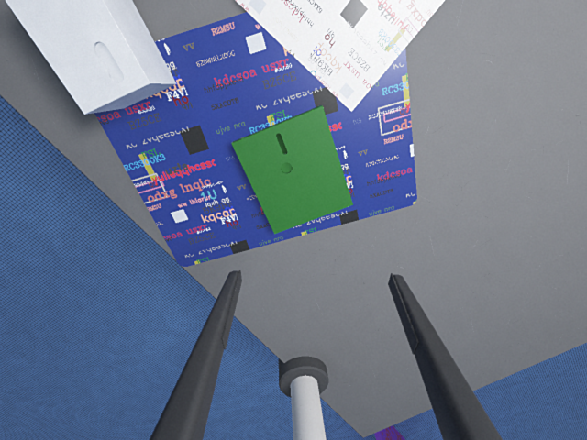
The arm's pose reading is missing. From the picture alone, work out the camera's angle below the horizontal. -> Approx. 64 deg
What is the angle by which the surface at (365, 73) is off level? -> Approx. 0 deg
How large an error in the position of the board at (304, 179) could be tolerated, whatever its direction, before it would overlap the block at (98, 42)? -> Approx. 3.2in
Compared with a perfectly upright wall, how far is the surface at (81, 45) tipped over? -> Approx. 90 deg
